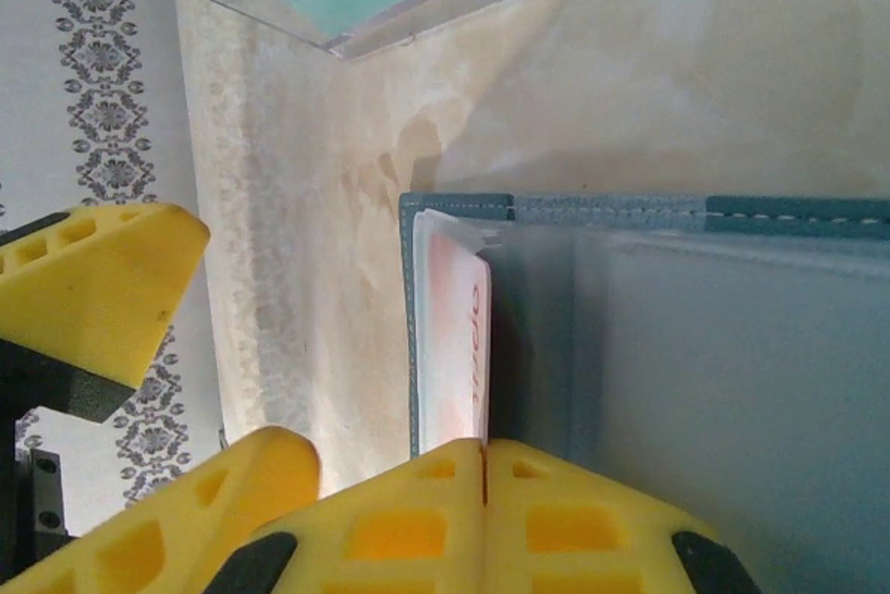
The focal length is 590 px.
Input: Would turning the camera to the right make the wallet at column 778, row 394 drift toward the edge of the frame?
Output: no
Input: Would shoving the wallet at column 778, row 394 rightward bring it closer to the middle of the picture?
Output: no
